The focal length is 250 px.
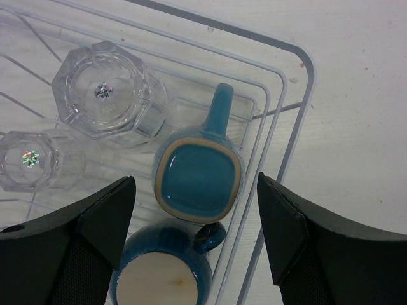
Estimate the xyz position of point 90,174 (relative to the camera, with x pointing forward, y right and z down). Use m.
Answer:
(0.271, -0.128, 0.022)

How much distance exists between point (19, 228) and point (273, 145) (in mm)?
234

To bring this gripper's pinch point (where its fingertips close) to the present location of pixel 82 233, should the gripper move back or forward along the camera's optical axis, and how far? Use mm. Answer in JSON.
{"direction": "back", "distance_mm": 60}

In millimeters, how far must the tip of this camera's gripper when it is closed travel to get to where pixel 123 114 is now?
72

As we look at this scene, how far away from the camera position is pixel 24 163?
0.597 feet

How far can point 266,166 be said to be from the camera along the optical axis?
26.9 centimetres

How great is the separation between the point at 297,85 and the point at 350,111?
6.5 cm

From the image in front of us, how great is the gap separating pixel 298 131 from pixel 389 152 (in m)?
0.12

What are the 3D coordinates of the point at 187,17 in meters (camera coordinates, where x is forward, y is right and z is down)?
(0.270, -0.022, -0.150)

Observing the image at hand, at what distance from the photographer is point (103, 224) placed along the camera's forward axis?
10.5 cm

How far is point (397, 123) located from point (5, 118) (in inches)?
17.04

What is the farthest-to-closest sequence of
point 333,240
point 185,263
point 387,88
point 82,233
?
point 387,88
point 185,263
point 82,233
point 333,240

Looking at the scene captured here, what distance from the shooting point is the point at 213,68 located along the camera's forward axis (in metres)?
0.27

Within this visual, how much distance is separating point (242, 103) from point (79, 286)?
226 mm

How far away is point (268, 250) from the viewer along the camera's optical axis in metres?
0.12

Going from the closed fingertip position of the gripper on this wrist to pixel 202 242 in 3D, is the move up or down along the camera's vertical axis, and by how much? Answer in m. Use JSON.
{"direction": "down", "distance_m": 0.050}

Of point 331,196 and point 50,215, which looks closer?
point 50,215

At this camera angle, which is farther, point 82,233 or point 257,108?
point 257,108

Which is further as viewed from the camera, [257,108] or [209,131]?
[257,108]

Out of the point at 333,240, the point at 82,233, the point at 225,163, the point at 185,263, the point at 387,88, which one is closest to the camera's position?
the point at 333,240

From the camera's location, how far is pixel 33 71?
0.27 metres

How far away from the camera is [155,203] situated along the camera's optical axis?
0.27 meters

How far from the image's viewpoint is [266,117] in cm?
26.9

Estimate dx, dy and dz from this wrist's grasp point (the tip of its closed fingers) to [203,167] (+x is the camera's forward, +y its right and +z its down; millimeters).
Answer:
(-1, 6, -16)

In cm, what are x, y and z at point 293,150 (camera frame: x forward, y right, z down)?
(26.6, 9.2, -0.4)

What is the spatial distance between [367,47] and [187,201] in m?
0.27

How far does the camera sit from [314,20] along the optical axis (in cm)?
26.9
